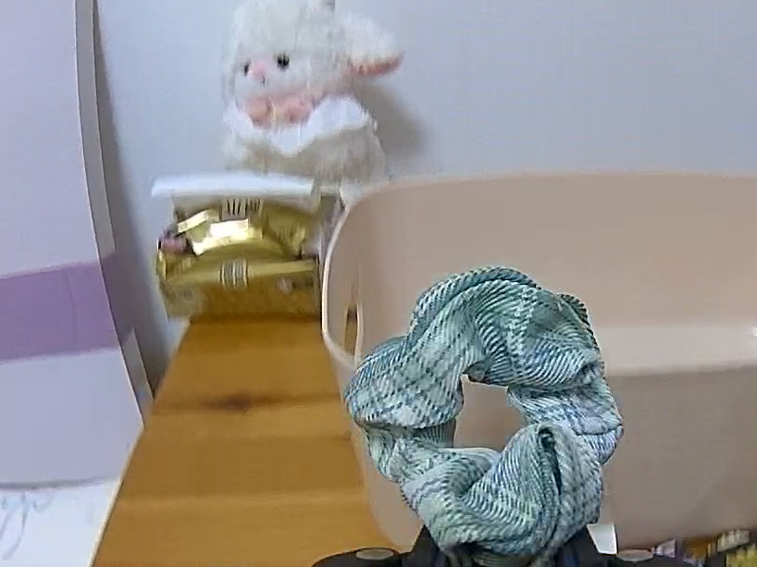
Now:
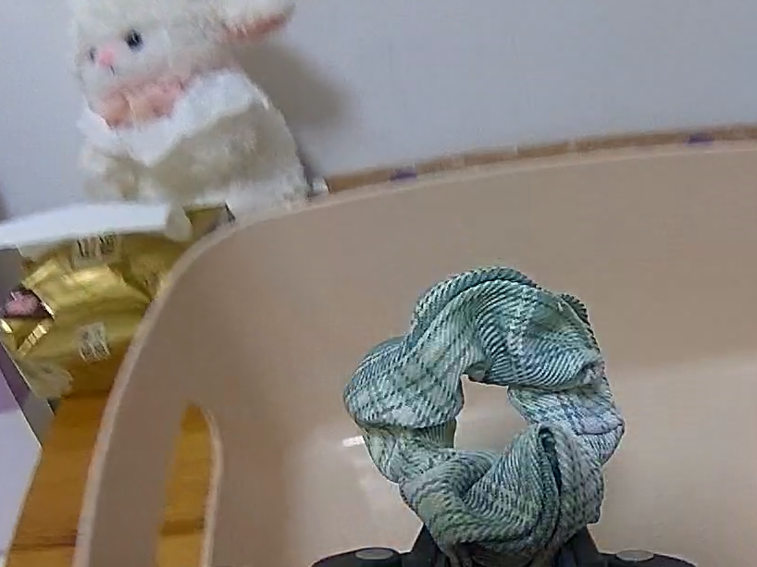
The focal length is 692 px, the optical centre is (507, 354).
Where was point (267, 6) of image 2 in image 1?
[385, 52]
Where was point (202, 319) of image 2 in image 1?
[361, 239]
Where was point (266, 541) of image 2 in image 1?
hidden
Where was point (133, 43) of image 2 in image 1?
[282, 63]
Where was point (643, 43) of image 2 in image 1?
[657, 113]
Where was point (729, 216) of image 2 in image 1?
[701, 220]
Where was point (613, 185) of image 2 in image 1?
[625, 191]
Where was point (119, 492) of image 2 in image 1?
[332, 301]
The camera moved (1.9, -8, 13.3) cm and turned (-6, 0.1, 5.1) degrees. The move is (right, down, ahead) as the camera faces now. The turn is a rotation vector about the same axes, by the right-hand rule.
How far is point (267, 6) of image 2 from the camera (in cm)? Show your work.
Match in image 1: (385, 52)
Lens distortion: too large to triangulate
Estimated depth: about 35.9 cm
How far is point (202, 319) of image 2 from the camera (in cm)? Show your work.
Match in image 1: (361, 239)
Lens distortion: too large to triangulate
Estimated depth: about 22.1 cm
